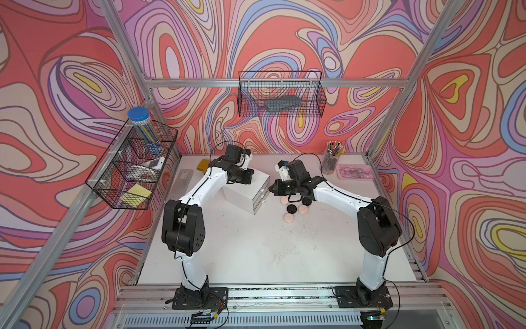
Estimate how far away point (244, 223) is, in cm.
96.0
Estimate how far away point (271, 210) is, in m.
0.98
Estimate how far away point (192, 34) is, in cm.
78.8
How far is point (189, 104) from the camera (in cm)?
100.8
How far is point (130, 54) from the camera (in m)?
0.80
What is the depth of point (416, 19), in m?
0.76
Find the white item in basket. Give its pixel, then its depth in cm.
(156, 163), 74.3 cm
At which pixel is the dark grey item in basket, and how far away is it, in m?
(291, 101), 0.895 m
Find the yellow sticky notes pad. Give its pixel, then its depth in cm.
(134, 196), 64.4 cm
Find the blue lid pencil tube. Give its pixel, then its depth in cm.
(140, 116), 71.0 cm
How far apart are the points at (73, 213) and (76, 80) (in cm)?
38.9
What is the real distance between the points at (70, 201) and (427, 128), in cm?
128.0
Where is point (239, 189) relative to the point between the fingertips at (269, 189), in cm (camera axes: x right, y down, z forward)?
-13.2, -0.3, -1.8
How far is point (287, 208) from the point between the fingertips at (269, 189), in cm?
15.1
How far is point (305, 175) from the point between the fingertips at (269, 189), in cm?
22.7
